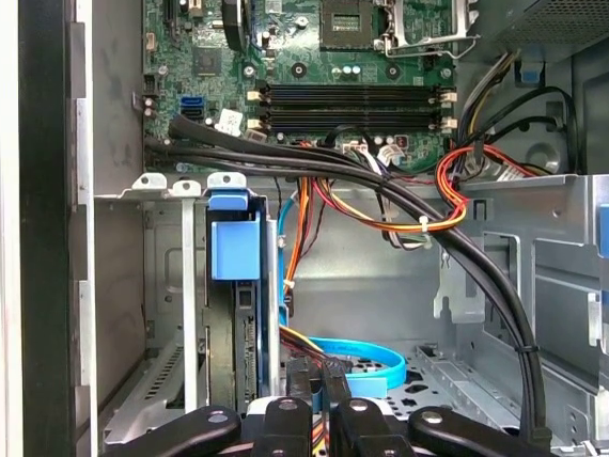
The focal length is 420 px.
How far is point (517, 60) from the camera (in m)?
0.345
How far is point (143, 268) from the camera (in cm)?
33.4
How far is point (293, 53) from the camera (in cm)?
33.1
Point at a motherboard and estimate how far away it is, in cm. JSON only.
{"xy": [264, 43], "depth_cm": 32.8}
